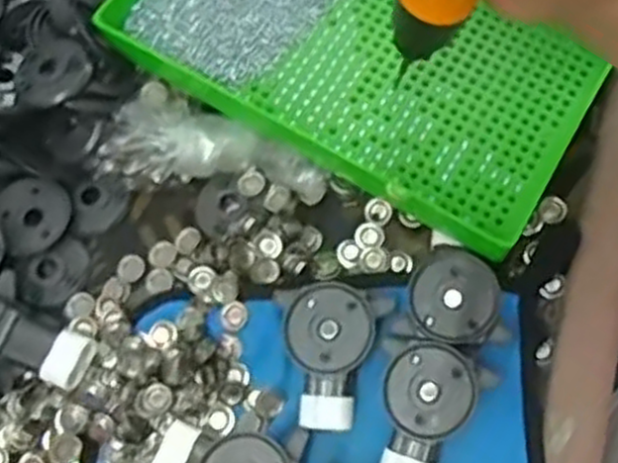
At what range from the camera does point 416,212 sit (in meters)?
0.39

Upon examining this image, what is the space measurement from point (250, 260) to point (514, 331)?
5.37 inches

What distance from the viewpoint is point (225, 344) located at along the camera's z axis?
390 millimetres

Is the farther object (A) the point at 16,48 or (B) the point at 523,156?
(A) the point at 16,48

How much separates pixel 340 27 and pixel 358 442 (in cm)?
21.8

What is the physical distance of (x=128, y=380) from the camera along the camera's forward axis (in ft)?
1.27

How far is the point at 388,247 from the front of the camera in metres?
0.40

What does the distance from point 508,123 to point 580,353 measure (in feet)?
0.40

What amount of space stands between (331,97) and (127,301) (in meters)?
0.15

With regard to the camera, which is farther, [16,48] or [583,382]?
[16,48]

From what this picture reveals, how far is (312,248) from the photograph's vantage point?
0.40m

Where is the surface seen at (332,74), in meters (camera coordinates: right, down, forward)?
(0.013, -0.085, 0.410)

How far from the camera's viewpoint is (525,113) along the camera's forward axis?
0.39 metres

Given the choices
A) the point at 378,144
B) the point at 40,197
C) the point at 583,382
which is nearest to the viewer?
the point at 583,382

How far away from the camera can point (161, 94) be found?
0.42m

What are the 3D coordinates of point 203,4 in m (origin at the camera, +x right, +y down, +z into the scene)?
(-0.057, -0.124, 0.420)

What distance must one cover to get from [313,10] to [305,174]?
9.4 cm

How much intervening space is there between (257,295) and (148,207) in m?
0.09

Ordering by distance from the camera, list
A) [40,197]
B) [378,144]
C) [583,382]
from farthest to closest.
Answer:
1. [40,197]
2. [378,144]
3. [583,382]

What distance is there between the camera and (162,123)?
412 millimetres

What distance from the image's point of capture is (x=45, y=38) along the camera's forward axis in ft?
1.38

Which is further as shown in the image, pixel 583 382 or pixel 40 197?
pixel 40 197

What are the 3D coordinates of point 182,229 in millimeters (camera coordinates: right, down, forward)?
(-66, -2, 419)
